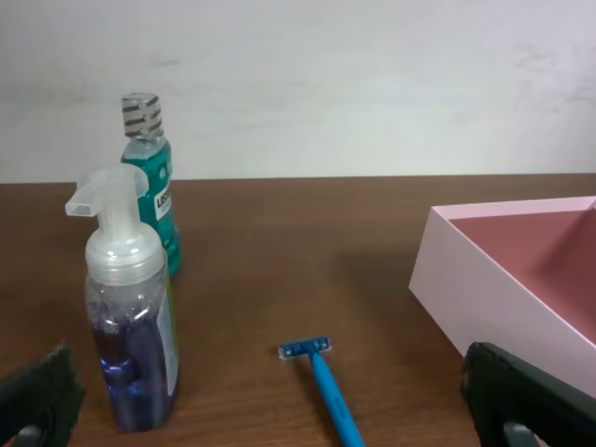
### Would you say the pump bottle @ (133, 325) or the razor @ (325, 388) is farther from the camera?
The razor.

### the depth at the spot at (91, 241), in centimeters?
20.6 centimeters.

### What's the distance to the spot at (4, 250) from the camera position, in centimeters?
41.2 centimeters.

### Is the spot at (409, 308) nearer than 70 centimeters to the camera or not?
Yes.

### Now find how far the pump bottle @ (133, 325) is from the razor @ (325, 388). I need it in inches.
5.6 inches.

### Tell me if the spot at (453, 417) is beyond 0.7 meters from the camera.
No.

